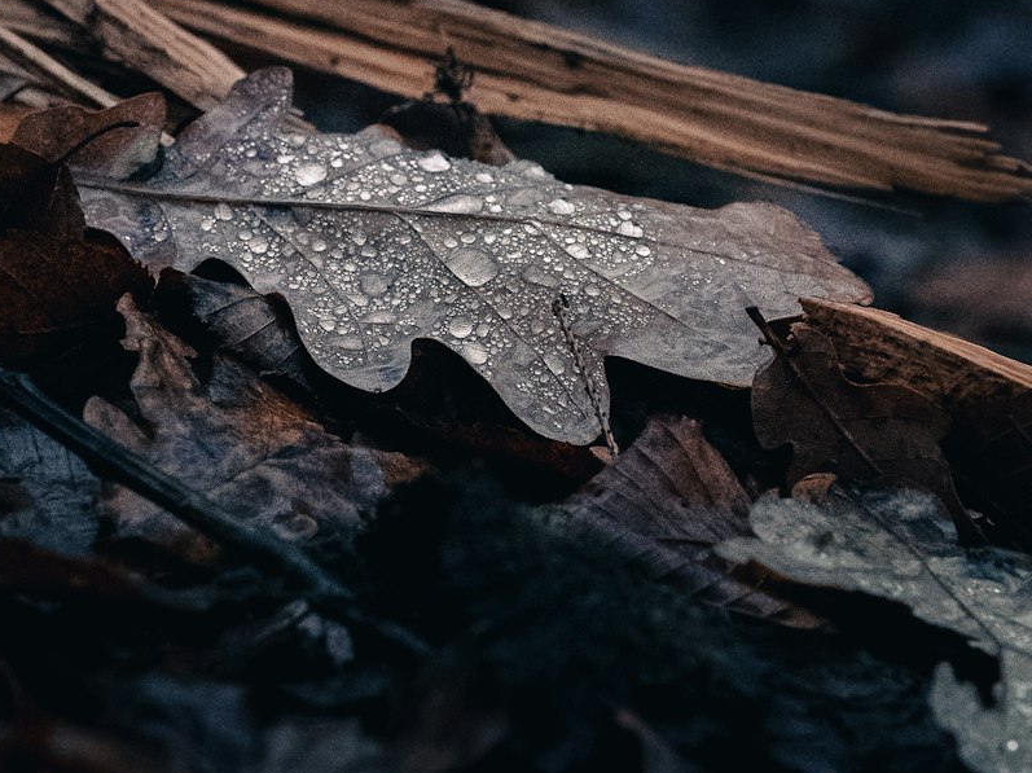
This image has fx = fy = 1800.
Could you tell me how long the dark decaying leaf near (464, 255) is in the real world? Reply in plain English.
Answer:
It's about 103 millimetres long.
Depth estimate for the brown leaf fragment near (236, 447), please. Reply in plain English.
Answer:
Looks like 215 millimetres.
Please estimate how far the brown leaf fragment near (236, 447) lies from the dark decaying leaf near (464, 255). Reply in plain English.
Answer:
Approximately 43 millimetres.
